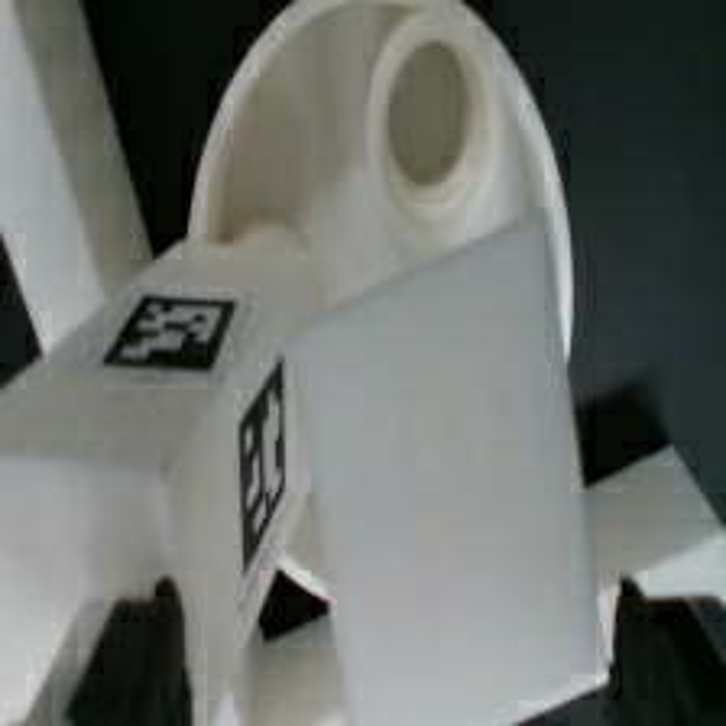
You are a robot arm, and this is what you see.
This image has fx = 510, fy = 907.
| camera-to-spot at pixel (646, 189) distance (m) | 0.16 |
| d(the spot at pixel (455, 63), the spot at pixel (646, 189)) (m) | 0.06 |
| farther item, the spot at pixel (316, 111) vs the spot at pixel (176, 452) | spot at pixel (316, 111) |
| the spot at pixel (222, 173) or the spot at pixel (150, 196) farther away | spot at pixel (150, 196) |
